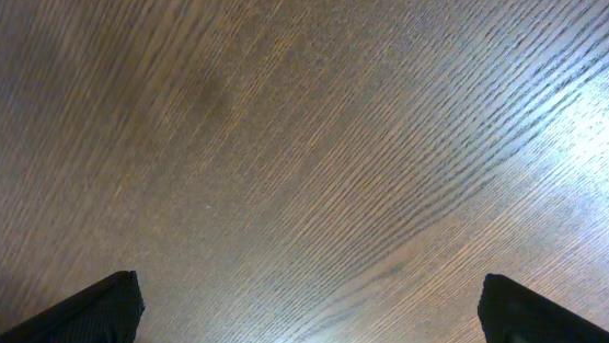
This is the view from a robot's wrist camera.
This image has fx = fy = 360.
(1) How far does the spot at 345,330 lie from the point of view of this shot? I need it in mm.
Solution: approximately 248 mm
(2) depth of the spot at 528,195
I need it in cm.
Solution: approximately 20.0 cm
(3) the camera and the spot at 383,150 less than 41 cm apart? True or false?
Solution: true
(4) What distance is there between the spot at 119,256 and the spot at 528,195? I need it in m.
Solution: approximately 0.250 m
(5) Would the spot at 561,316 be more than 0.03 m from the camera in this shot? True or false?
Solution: true
